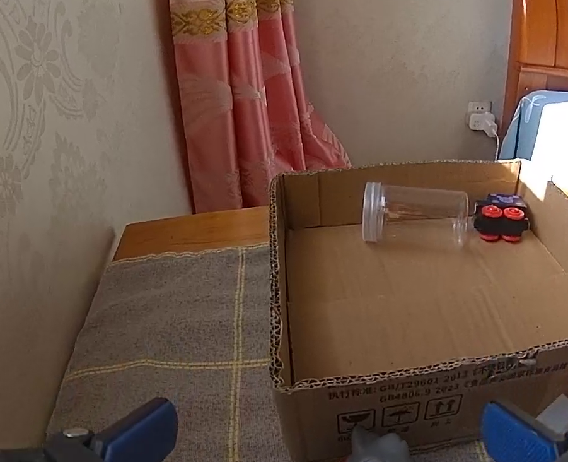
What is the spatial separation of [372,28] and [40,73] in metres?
1.20

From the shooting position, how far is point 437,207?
1.301ft

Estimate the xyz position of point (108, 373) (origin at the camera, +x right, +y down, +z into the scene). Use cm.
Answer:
(-13.6, 10.4, 33.0)

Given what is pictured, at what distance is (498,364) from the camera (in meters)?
0.22

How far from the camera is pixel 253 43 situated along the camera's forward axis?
83.2 cm

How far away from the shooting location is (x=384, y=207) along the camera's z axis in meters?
0.40

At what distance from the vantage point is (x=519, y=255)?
387 mm

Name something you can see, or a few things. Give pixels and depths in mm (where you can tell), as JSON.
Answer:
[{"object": "grey block", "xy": [563, 414], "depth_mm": 215}, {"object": "box", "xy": [462, 392], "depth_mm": 225}, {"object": "checked cloth", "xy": [185, 335], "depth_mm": 358}, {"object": "clear jar", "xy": [415, 215]}]

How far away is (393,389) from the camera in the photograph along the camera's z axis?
218mm

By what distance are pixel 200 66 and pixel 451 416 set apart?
75.9 cm

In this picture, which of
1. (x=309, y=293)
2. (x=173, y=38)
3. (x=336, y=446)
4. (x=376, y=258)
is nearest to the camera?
(x=336, y=446)

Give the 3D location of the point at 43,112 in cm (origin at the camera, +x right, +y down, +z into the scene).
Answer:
(-21.0, -10.8, 36.3)

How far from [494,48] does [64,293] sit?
147.8 centimetres

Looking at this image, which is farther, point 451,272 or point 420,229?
point 420,229

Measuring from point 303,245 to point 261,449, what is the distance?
7.96 inches

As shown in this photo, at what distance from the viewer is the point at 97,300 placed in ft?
1.36

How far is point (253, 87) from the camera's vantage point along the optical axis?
2.848ft

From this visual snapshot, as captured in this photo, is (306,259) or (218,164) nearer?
(306,259)
